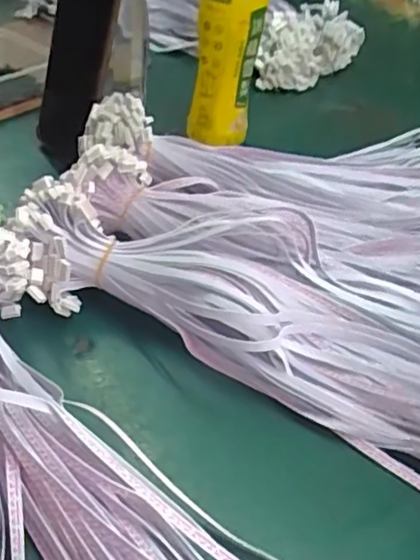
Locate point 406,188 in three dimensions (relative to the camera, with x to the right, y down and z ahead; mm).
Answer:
(180, -81, 598)

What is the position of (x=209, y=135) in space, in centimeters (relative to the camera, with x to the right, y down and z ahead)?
(-0.3, -14.5, 65.8)

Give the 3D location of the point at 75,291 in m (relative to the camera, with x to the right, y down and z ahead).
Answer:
(-0.103, 0.010, 0.459)

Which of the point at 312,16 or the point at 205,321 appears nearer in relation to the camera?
the point at 205,321

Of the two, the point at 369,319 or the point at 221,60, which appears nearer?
the point at 369,319

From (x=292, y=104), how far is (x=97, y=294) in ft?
1.475

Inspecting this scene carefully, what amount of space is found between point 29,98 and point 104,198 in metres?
0.267

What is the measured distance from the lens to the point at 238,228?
45.5 cm

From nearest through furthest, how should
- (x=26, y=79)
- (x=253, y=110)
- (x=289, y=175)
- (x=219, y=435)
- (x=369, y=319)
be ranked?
(x=219, y=435)
(x=369, y=319)
(x=289, y=175)
(x=26, y=79)
(x=253, y=110)

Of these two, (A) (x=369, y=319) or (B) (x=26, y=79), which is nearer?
(A) (x=369, y=319)

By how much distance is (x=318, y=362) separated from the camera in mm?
414

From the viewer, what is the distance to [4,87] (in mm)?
691

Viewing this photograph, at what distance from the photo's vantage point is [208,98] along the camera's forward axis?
0.651 m

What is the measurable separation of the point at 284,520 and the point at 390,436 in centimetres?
9.2

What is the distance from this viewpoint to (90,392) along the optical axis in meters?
0.402

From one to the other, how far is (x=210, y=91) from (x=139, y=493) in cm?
45.2

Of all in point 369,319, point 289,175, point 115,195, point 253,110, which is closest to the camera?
point 369,319

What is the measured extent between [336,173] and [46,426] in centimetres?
38.8

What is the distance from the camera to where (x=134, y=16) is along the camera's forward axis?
0.657 meters

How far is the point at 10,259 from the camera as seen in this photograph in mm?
389

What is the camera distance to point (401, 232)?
0.527 m

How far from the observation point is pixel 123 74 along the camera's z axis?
751 millimetres

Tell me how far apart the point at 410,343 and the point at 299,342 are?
79mm
